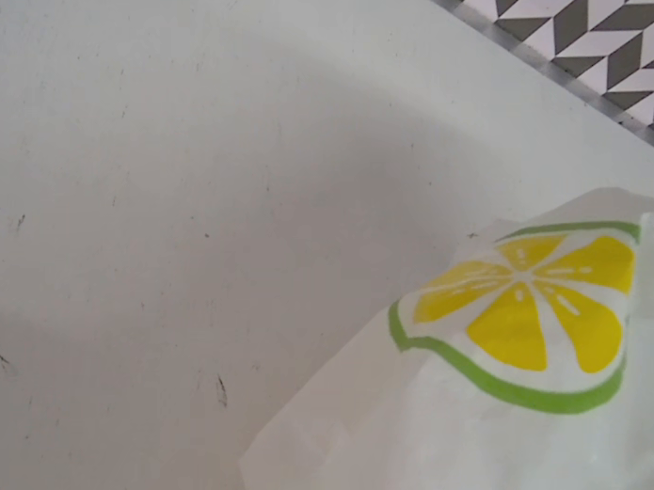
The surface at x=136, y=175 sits 23.3 centimeters from the camera.
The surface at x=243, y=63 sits 29.0 centimeters from the camera.
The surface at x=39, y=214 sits 19.9 centimeters from the camera.
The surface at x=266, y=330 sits 24.8 centimeters from the camera.
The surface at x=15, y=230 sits 19.1 centimeters from the camera.
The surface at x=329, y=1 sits 34.2 centimeters from the camera.
